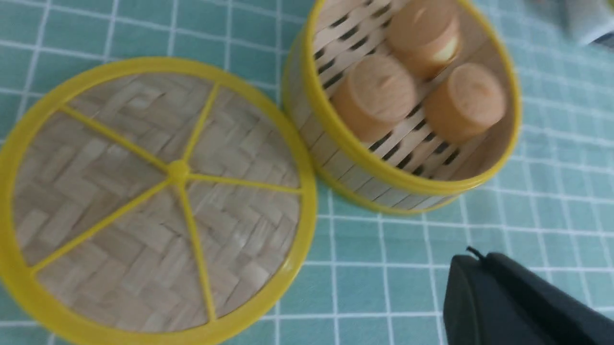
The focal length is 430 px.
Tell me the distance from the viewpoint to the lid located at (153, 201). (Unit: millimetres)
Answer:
about 288mm
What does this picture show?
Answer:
A round woven steamer basket holding brownish rounded pieces sits beside its yellow-rimmed lid on a blue-green surface with a grid pattern, with a dark gripper at the lower right.
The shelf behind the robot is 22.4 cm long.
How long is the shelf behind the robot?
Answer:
22.4 cm
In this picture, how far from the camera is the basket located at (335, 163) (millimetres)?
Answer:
about 346mm
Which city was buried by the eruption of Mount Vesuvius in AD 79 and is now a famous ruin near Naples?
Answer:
Pompeii
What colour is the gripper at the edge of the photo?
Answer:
Black or very dark
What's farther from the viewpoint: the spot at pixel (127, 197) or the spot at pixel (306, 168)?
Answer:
the spot at pixel (306, 168)
